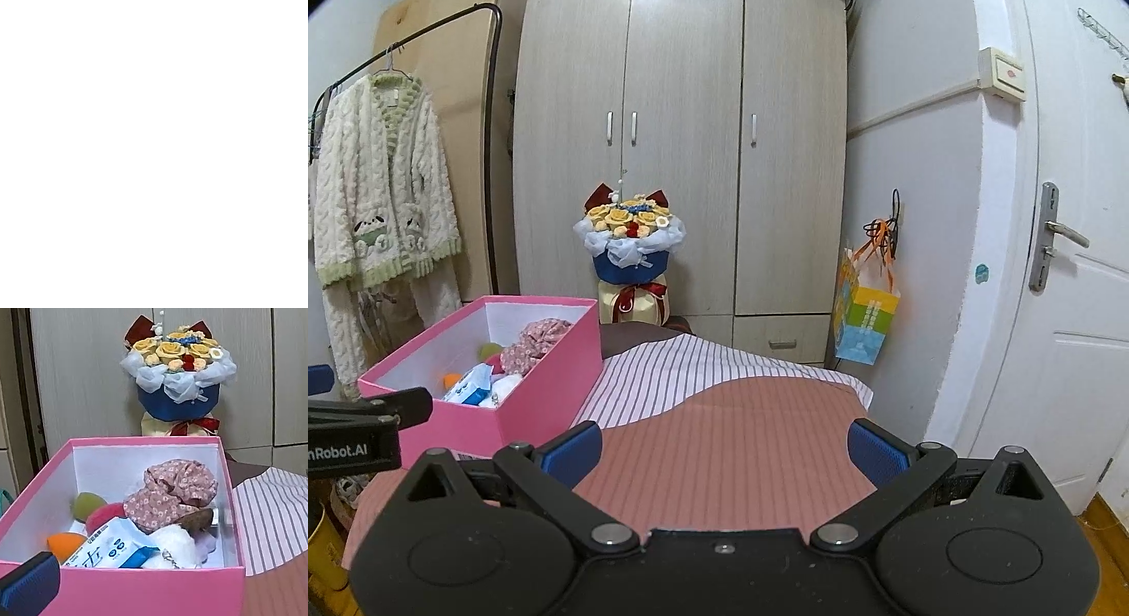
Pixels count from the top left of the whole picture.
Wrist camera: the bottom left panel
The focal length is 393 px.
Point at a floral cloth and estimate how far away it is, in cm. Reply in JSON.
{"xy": [171, 493], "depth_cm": 43.8}
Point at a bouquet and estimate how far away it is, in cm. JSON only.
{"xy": [179, 377], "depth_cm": 84.1}
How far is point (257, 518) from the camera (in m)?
0.516
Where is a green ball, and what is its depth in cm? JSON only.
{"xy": [86, 504], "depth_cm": 50.8}
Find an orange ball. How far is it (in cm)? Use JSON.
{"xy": [64, 543], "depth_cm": 41.2}
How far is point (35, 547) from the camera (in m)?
0.379
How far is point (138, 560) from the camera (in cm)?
33.8
